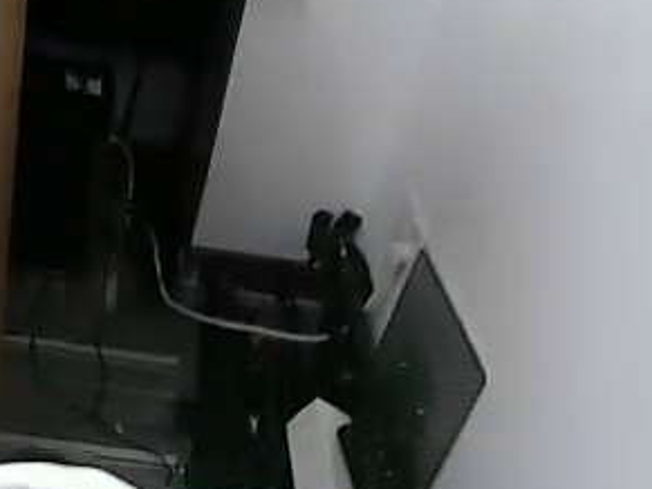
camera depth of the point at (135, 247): 120.6 centimeters.
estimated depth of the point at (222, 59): 108.3 centimeters.
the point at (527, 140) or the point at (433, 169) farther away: The point at (433, 169).
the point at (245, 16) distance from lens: 107.8 centimeters.
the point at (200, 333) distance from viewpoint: 118.1 centimeters.
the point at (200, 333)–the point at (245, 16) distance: 35.6 centimeters.
